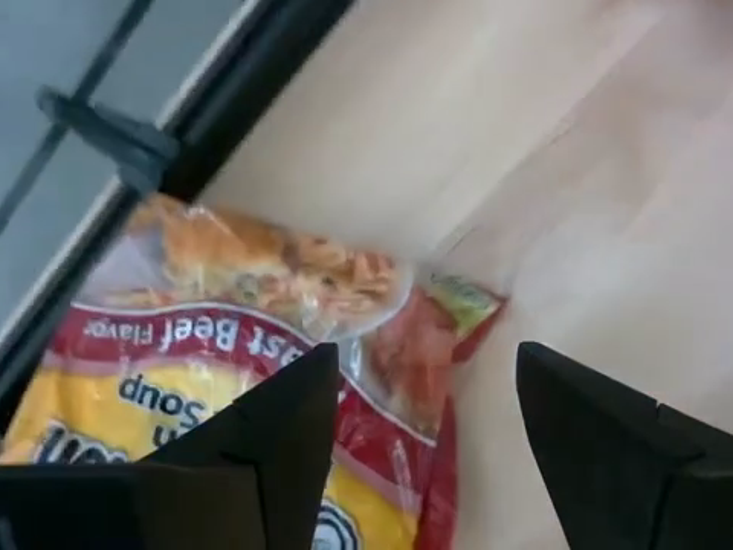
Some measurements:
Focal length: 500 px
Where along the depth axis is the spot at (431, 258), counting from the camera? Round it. around 0.18 meters
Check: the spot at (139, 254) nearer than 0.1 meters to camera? no
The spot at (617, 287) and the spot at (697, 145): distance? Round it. around 0.05 meters
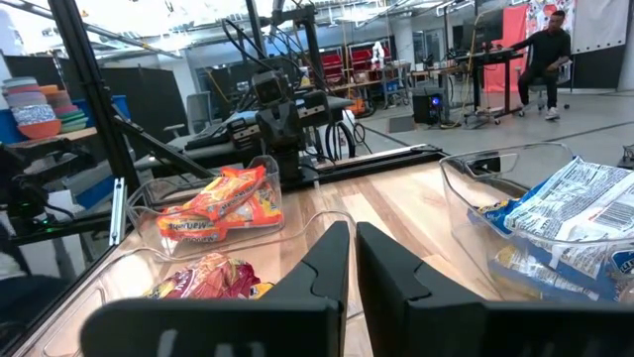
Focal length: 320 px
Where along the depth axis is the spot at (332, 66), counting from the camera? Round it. around 5.34 meters
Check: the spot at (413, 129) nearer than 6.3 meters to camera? yes
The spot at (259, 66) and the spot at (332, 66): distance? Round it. around 4.99 meters
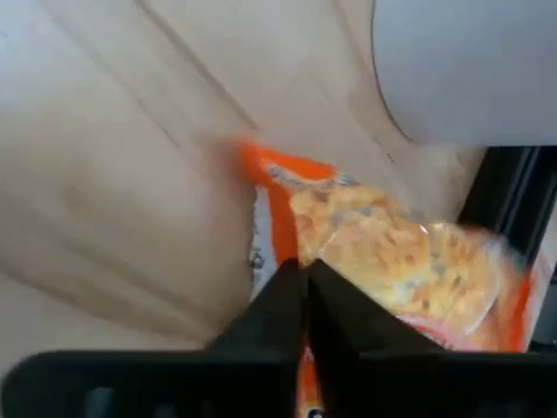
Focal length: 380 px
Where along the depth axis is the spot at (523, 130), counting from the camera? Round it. around 0.18 meters
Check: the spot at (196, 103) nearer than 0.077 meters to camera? no
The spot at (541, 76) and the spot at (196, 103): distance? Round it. around 0.14 meters
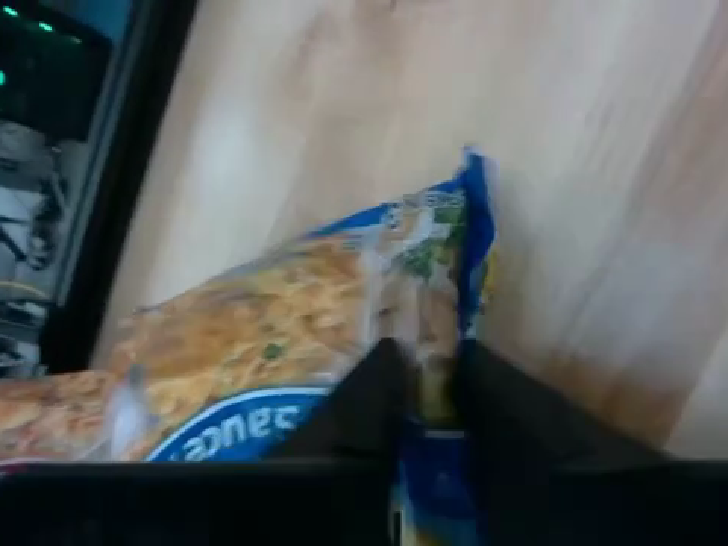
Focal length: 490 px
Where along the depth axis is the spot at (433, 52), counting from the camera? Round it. around 0.13 meters
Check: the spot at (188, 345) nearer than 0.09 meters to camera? no
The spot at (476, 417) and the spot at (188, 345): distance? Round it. around 0.08 meters
